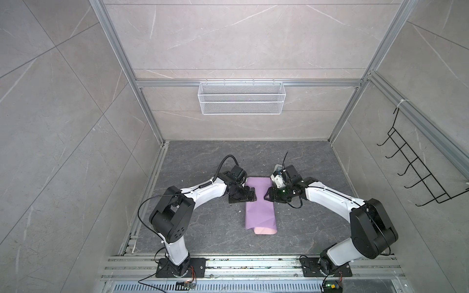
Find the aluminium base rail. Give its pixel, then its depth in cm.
(286, 270), 74.6 cm
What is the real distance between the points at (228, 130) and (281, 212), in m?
0.616
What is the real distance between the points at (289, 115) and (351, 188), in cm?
56.9
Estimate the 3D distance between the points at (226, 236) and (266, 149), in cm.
59.4
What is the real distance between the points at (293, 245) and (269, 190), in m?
0.277
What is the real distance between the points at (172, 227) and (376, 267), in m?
0.876
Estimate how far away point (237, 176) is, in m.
0.736
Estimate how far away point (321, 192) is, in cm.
57.8
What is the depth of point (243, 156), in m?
1.140
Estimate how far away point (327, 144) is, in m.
1.256
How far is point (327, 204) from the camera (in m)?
0.562
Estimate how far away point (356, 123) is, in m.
1.030
